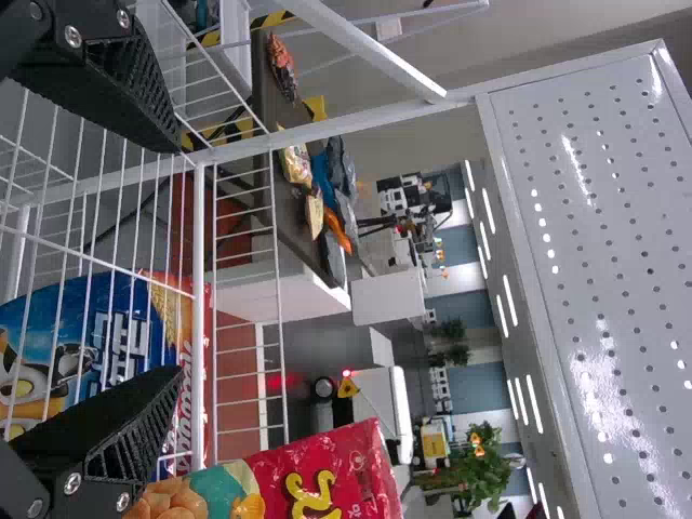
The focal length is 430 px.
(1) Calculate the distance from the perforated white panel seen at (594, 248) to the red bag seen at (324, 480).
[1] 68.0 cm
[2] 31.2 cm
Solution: 2
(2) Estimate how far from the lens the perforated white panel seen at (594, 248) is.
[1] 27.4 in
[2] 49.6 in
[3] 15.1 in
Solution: 3
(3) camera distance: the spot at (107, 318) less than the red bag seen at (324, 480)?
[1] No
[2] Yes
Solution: 1
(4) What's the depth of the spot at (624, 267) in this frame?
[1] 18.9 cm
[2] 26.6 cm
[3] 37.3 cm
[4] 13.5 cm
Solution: 3
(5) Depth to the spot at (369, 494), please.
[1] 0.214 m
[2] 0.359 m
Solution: 2
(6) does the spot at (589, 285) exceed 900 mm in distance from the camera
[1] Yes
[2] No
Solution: 2
